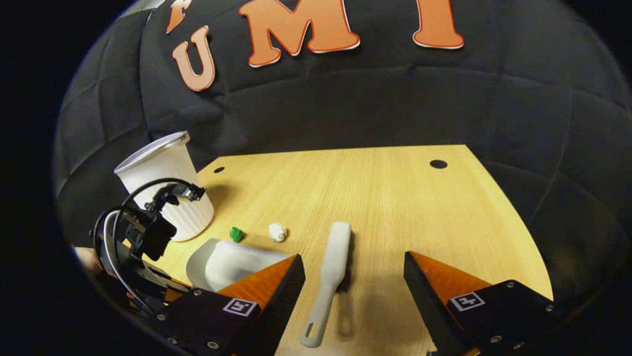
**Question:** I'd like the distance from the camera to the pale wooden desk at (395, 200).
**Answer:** ~38.1 centimetres.

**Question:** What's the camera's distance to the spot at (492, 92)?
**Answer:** ~36.8 centimetres.

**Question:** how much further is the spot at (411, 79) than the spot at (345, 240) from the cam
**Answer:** ~15.7 centimetres.

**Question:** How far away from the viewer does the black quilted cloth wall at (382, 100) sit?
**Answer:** ~49.5 centimetres.

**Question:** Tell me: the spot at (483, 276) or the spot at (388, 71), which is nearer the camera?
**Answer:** The spot at (483, 276).

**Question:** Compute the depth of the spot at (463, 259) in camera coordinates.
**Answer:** ~21.9 centimetres.

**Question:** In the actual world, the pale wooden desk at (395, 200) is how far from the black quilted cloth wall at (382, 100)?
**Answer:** ~31.9 centimetres.

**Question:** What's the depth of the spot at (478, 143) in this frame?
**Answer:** ~48.2 centimetres.

